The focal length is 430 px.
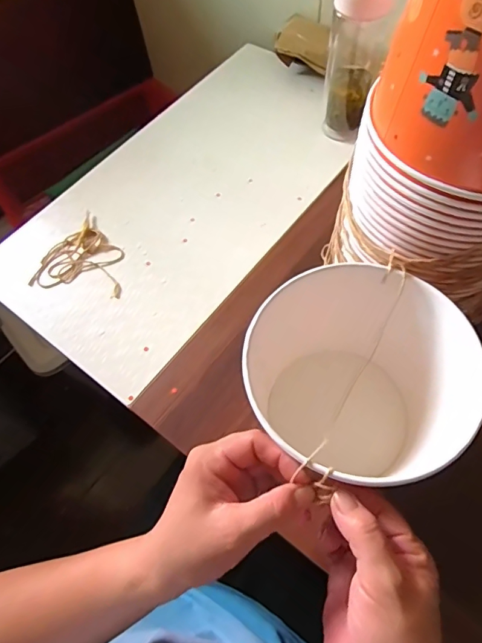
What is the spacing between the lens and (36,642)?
28.3 centimetres

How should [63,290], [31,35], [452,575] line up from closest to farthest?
[452,575] < [63,290] < [31,35]

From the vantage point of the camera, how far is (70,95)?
107.4 centimetres

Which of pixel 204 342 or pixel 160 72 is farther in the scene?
pixel 160 72

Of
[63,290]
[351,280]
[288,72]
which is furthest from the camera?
[288,72]

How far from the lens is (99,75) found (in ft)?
3.592

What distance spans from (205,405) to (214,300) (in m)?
0.121

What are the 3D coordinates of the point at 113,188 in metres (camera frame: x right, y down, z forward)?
(-0.168, -0.176, 0.569)

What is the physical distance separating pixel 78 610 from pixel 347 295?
29.1cm

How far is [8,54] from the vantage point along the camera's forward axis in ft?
2.903

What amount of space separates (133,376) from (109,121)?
33.94 inches

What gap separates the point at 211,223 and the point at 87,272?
0.531 ft

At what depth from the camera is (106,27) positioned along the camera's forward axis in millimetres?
1038

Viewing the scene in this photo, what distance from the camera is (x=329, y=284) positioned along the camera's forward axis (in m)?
0.345

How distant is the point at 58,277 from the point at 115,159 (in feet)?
0.644

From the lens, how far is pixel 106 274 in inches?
20.19

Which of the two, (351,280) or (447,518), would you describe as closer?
(351,280)

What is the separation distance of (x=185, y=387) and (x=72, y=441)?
0.931 m

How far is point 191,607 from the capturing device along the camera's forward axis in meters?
0.454

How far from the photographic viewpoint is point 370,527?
24.7 centimetres

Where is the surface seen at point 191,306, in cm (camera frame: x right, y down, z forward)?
(-5.6, -1.7, 48.4)

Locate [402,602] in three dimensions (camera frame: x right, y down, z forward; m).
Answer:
(0.085, 0.148, 0.227)

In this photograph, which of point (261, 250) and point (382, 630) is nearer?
point (382, 630)
